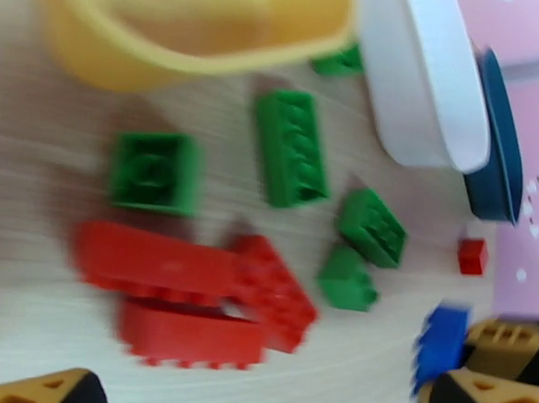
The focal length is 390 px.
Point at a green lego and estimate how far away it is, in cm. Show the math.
Location: (290, 146)
Edges: (282, 90), (299, 205)
Size in pixels = √((299 - 282)² + (205 - 90)²) = 116 px
True size ≈ 6.4 cm
Distance from the camera = focal length × true size / size in pixels = 390 × 6.4 / 116 = 21.5 cm
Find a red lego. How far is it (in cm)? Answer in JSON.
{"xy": [473, 249], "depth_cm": 43.5}
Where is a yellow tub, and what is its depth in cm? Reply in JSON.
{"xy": [155, 3], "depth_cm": 17.1}
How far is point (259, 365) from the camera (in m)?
0.212
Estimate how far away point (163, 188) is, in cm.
15.4
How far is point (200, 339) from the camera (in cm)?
15.1
